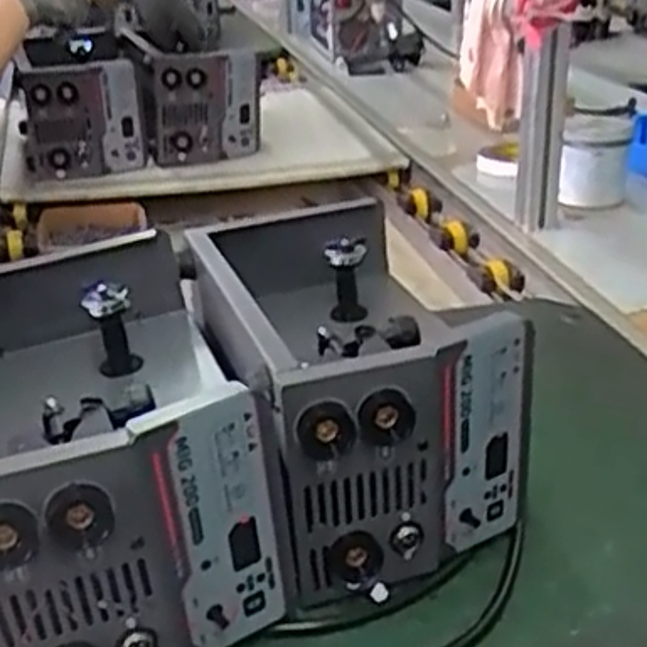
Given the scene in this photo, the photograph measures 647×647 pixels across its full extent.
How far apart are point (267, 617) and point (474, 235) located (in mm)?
817

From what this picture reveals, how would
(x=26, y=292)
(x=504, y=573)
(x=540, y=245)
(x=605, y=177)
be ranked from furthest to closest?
(x=605, y=177) → (x=540, y=245) → (x=26, y=292) → (x=504, y=573)

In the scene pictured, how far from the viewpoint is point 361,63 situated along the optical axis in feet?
7.000

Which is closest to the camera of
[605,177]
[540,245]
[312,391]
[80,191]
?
[312,391]

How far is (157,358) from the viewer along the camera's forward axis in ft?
2.405

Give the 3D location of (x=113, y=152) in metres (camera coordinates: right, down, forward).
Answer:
(-0.307, -0.250, 1.533)

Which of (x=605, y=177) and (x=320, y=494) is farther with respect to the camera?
(x=605, y=177)

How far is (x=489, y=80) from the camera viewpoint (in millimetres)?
1280

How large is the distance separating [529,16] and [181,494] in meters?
0.812

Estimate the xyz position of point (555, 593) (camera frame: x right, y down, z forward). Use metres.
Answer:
(0.145, 0.169, 0.630)

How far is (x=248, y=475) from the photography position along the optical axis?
56.2 centimetres

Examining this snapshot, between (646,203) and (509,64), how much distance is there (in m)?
0.274

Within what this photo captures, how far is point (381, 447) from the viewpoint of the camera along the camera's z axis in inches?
23.46

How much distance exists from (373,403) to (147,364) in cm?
20.8

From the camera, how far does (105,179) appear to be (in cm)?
151.3

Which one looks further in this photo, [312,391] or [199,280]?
[199,280]

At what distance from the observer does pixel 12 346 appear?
759 millimetres

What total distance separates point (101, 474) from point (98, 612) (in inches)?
3.29

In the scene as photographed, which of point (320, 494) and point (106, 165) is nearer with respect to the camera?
point (320, 494)

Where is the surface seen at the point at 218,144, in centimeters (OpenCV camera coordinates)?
(-16.0, -27.2, 158.7)

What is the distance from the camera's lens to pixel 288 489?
1.926ft

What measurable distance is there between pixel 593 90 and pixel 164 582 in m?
1.491

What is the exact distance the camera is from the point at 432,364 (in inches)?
23.25
